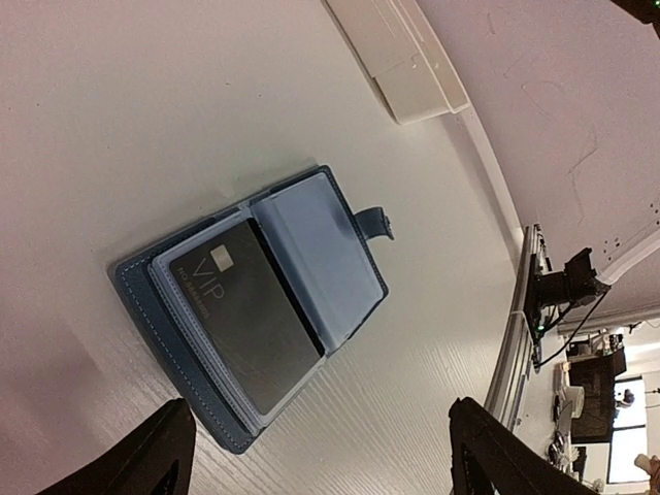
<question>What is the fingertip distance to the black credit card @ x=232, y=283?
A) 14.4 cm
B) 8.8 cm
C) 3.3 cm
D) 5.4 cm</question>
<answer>B) 8.8 cm</answer>
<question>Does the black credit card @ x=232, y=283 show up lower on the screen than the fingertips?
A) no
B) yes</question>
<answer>A) no</answer>
